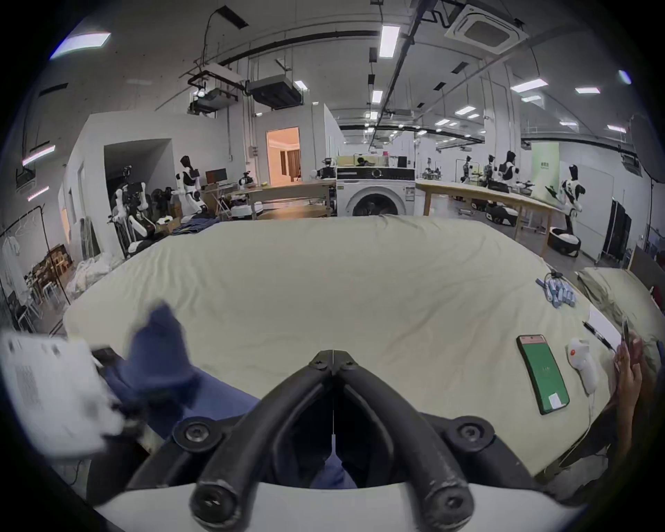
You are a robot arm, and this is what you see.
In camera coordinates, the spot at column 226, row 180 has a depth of four thousand eight hundred eighty-nine millimetres.
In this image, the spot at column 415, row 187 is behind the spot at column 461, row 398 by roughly one thousand one hundred eighteen millimetres.
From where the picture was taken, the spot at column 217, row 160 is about four thousand seven hundred sixteen millimetres away.
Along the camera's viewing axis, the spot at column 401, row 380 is two hundred twenty-seven millimetres out.
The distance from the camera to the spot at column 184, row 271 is five hundred thirty-five millimetres.
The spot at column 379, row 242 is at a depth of six hundred sixty-two millimetres.
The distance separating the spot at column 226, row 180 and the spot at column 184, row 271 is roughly five thousand six hundred sixty-eight millimetres.
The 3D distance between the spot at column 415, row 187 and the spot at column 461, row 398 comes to one thousand four hundred twenty-two millimetres.
